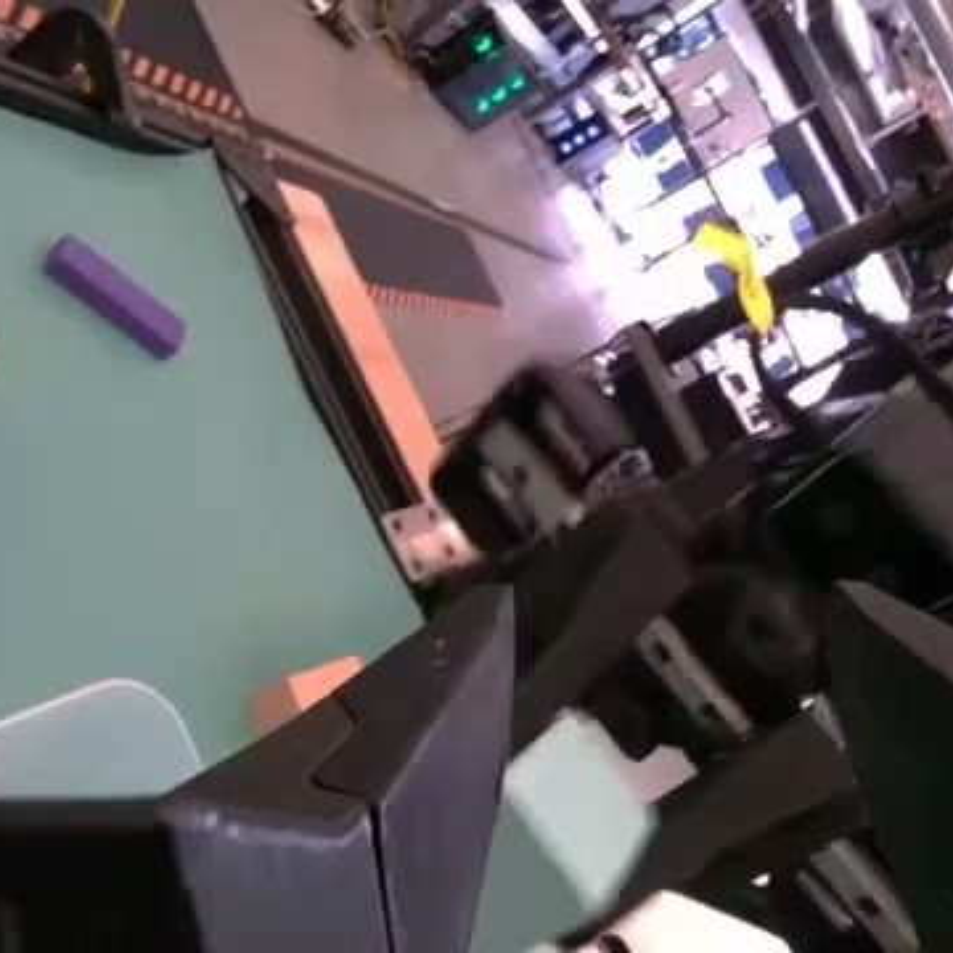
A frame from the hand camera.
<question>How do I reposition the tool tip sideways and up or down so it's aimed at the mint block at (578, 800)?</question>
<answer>11 mm left, then 60 mm down</answer>
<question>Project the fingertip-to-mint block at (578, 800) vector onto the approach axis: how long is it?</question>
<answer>About 40 mm</answer>
